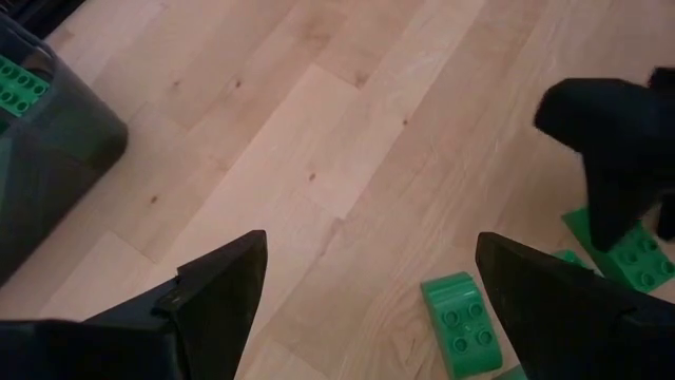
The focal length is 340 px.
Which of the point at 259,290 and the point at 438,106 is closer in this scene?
the point at 259,290

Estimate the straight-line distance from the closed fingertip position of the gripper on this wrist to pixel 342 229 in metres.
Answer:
0.138

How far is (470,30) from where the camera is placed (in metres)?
0.295

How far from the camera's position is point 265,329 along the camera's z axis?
0.747 feet

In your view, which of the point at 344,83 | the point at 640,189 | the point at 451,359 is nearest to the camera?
the point at 640,189

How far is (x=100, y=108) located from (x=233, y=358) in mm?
221

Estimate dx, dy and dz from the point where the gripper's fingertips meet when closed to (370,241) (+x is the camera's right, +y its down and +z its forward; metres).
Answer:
(0.012, 0.015, 0.134)

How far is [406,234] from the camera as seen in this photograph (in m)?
0.245

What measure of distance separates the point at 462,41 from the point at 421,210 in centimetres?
15.5

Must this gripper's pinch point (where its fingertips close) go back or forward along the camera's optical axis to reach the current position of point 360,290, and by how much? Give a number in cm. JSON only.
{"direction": "forward", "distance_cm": 12.5}

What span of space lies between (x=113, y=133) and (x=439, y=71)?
0.257m

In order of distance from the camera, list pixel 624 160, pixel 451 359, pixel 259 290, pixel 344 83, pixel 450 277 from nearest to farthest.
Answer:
1. pixel 259 290
2. pixel 624 160
3. pixel 451 359
4. pixel 450 277
5. pixel 344 83

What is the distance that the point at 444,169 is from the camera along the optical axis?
25.9cm

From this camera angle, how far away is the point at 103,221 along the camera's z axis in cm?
24.9

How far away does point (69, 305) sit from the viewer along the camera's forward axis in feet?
0.764

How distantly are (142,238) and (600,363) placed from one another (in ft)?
0.868

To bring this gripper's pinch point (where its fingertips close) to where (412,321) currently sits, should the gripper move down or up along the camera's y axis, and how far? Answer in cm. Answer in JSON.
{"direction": "down", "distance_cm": 6.6}

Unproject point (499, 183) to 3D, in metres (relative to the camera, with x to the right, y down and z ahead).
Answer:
(0.119, -0.008, 0.256)

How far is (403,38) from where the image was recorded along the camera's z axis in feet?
0.960

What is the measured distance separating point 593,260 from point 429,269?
0.377 ft

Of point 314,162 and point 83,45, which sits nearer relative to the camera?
point 314,162

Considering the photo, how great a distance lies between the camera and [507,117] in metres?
0.271

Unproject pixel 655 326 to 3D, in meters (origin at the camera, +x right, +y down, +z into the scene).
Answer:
(0.049, 0.021, 0.053)

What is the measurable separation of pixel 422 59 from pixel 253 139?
0.508ft

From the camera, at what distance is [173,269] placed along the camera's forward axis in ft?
0.785

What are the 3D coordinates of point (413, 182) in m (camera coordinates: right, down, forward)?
(0.055, -0.009, 0.256)

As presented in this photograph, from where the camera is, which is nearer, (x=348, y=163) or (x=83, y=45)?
(x=348, y=163)
